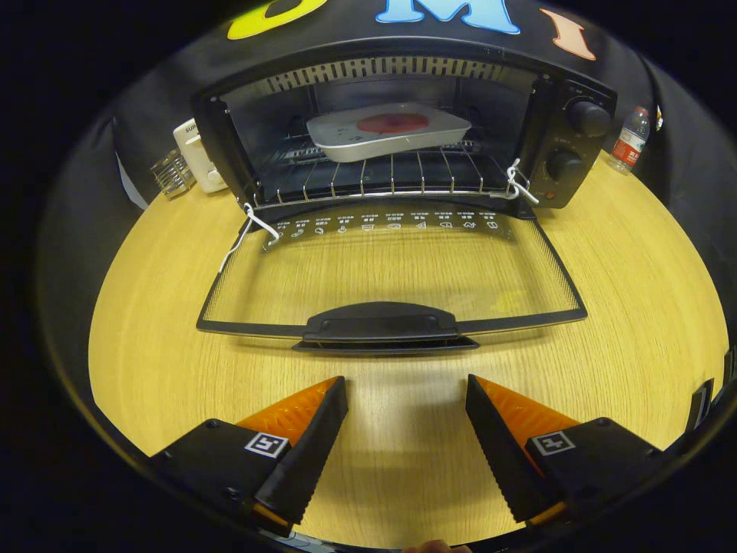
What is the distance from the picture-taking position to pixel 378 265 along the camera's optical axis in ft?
0.677

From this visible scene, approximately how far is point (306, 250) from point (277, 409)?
6.74 inches

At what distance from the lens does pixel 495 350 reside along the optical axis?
142 millimetres

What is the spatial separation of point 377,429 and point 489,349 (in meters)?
0.096

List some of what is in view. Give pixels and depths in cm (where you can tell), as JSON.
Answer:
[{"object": "plastic bottle", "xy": [630, 139]}, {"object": "white cord", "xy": [263, 224]}, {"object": "wooden table", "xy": [603, 322], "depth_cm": 12.7}, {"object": "toaster oven", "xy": [404, 131]}, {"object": "wire rack", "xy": [388, 175]}, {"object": "small clear ribbed container", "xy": [172, 173]}]

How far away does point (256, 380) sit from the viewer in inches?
6.28

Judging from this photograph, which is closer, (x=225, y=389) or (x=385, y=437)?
(x=385, y=437)

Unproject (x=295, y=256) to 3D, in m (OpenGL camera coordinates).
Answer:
(-0.072, 0.022, -0.233)

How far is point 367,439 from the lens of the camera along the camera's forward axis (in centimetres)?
12.4

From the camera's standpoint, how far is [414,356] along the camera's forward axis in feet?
0.507

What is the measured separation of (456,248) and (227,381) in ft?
0.778

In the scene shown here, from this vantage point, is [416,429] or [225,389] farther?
[225,389]

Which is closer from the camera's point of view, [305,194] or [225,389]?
[225,389]

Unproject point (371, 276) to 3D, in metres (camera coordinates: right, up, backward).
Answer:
(0.002, 0.000, -0.200)

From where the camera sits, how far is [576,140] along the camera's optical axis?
120mm

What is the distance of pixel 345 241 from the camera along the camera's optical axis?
0.232 meters

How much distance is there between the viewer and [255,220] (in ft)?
0.748

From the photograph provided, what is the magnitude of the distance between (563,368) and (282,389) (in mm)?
200
